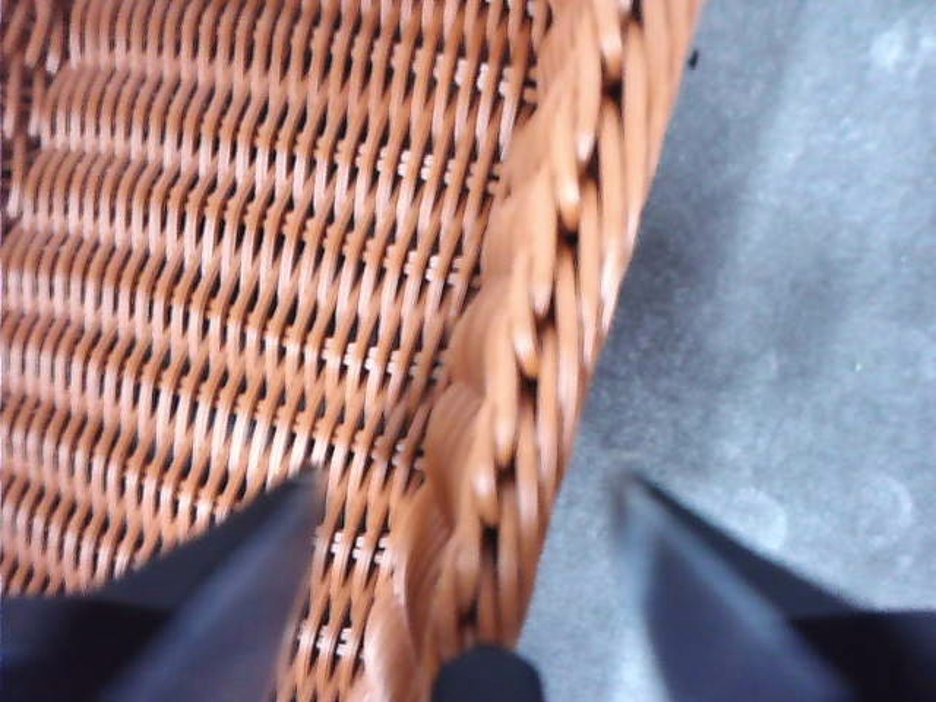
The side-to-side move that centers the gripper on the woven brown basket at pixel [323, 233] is 3.7 cm to the left.
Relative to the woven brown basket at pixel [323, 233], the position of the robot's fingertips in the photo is lower.
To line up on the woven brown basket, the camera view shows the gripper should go up.
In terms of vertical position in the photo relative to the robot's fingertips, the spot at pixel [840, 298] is further up.
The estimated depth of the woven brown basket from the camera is 15.6 cm.
